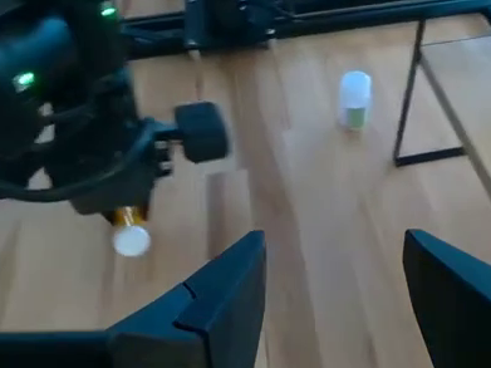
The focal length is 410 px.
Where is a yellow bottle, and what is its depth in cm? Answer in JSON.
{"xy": [132, 236], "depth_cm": 37.4}
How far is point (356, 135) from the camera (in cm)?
46.1
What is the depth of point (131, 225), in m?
0.370
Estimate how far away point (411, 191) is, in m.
0.414
